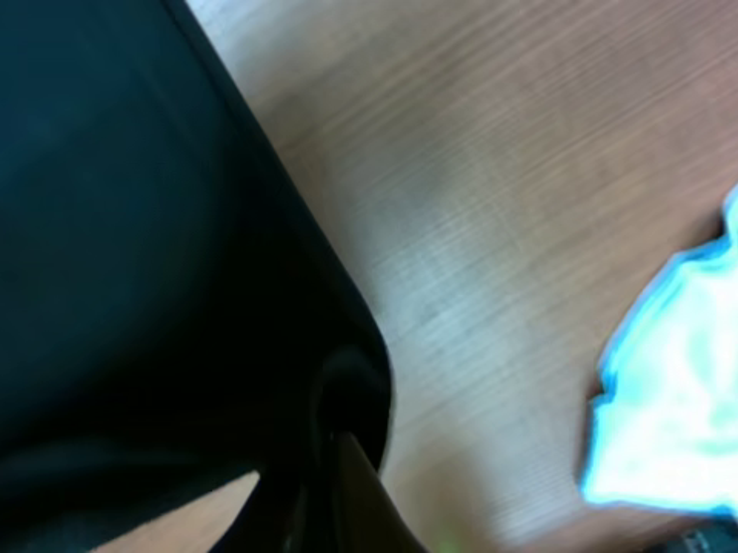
> So is the point at (623, 323) further from the camera than 4 inches, would you say? True or false?
true
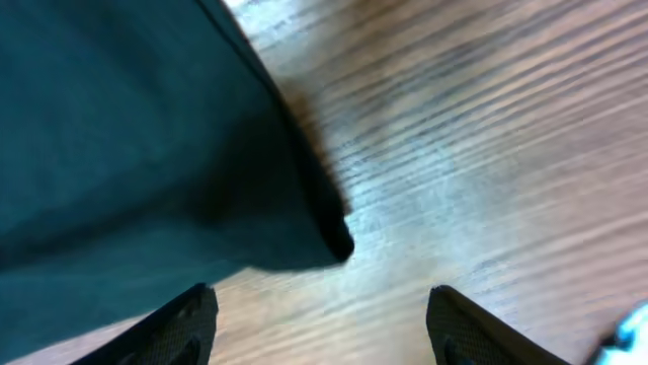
> So is the point at (210, 107) further from the camera than 10 inches, would you say? True or false?
false
